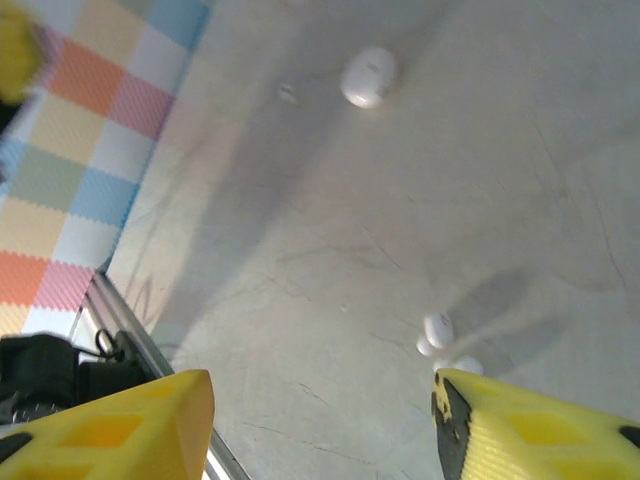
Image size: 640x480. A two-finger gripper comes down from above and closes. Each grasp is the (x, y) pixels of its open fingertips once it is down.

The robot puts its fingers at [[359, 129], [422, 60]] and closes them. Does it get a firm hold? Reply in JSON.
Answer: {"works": false, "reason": "slips"}

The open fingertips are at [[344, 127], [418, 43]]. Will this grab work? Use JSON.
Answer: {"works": true}

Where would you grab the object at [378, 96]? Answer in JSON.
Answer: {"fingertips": [[347, 115], [404, 47]]}

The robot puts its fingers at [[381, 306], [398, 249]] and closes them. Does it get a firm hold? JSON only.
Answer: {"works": false, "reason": "misses"}

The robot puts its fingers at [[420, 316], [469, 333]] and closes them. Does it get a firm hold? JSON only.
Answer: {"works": true}

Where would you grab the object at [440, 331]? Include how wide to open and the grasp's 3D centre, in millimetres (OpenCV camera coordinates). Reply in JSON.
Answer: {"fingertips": [[428, 367], [449, 307]], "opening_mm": 38, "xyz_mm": [75, 58, 238]}

